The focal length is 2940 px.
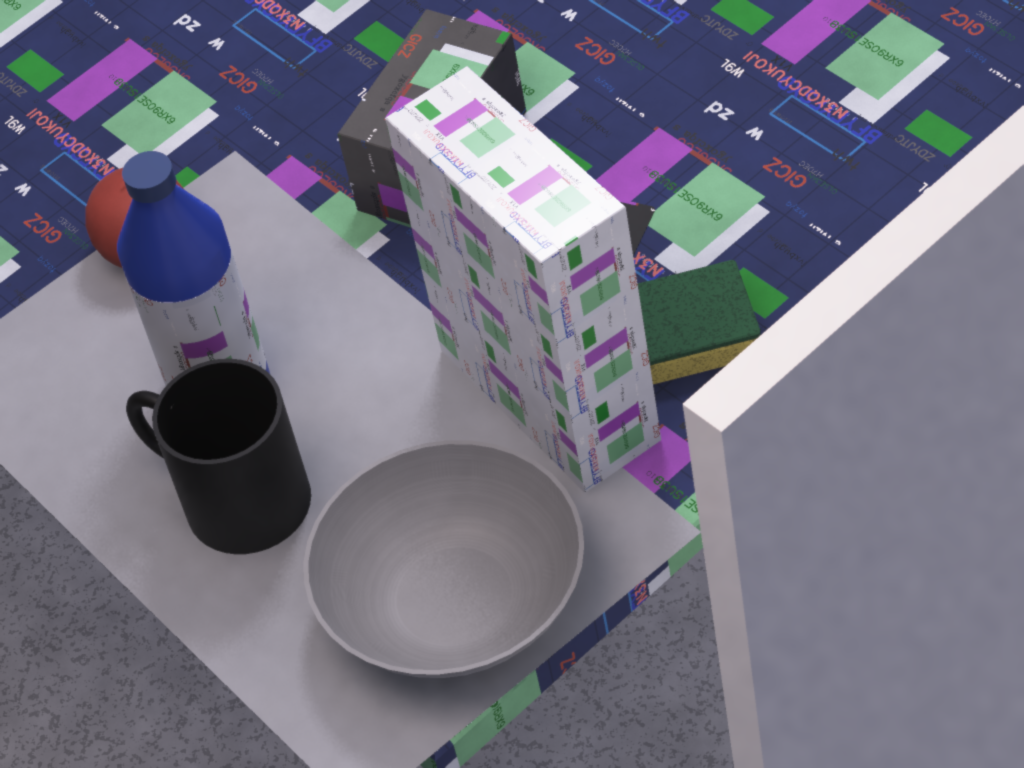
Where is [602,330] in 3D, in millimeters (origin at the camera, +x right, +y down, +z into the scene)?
(53, -31, 1718)

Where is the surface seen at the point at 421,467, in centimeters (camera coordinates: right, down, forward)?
(-5.5, 5.1, 179.6)

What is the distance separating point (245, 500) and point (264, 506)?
16 mm

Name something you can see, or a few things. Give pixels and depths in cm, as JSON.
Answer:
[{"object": "bottle", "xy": [182, 273], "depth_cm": 177.0}, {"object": "mug", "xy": [220, 426], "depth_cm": 183.9}]

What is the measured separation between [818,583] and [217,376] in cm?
66.2

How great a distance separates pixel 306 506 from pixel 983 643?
564 millimetres

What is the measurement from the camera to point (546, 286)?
5.437ft

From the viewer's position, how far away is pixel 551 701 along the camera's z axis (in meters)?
2.708

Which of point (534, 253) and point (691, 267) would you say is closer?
point (534, 253)

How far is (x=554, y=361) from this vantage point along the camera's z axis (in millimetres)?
1718

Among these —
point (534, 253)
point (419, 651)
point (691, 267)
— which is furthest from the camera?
point (691, 267)

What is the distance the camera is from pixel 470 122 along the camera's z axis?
67.45 inches

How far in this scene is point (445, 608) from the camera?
176.9 cm

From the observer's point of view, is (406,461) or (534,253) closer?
(534,253)

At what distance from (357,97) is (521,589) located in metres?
0.442

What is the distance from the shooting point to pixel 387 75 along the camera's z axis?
194.9cm

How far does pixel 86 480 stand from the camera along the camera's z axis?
1871 mm

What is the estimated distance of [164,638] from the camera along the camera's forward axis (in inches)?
110.56
